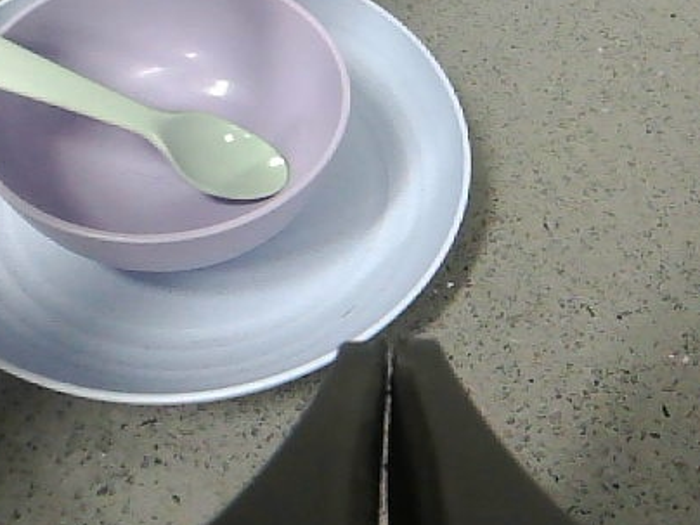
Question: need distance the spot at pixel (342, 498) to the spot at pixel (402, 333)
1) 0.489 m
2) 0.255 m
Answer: 2

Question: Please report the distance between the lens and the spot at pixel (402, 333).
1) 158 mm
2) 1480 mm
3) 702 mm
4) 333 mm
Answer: 4

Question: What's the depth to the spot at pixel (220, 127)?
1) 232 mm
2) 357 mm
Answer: 2

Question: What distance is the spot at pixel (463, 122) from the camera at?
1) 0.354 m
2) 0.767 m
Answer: 1

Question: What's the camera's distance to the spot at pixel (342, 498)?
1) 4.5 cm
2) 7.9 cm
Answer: 2

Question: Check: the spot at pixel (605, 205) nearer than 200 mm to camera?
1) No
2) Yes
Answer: 1

